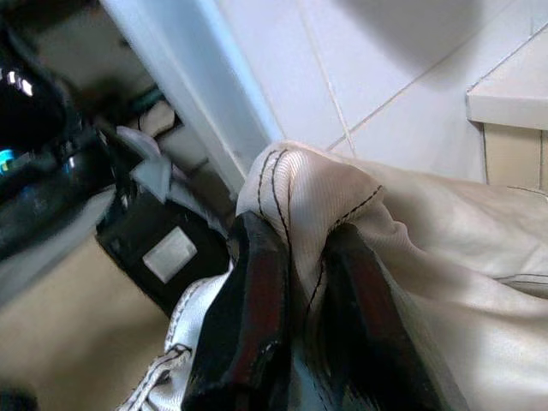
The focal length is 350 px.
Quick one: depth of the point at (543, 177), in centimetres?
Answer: 36.4 centimetres
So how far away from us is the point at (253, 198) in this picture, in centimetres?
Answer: 8.6 centimetres
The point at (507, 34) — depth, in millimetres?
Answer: 352 millimetres
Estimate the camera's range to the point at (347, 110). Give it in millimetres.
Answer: 290 millimetres
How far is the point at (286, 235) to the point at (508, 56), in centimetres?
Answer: 40.8 centimetres
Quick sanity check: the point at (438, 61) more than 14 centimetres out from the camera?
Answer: Yes
